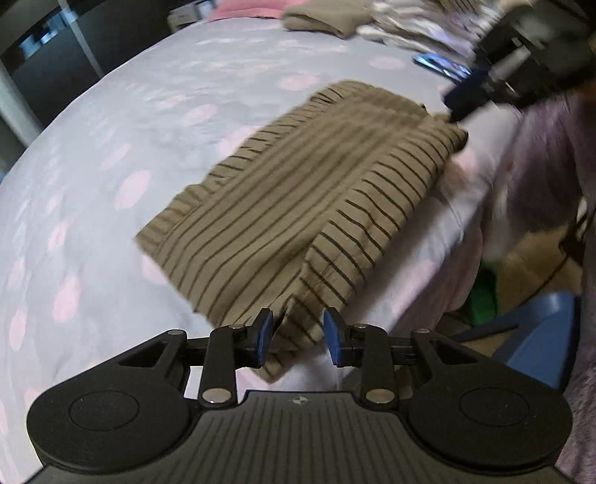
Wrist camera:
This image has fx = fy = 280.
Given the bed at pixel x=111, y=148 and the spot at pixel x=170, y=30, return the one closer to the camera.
The bed at pixel x=111, y=148 sits closer.
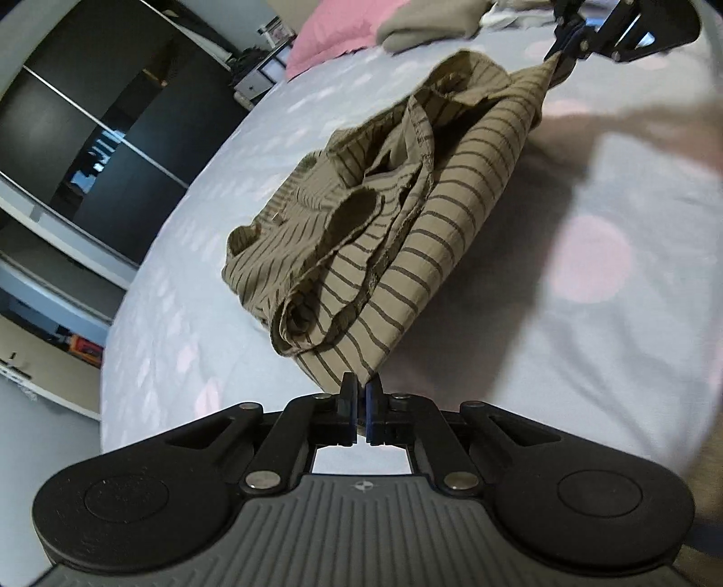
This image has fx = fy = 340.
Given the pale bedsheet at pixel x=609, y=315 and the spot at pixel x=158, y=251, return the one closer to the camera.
The pale bedsheet at pixel x=609, y=315 sits closer.
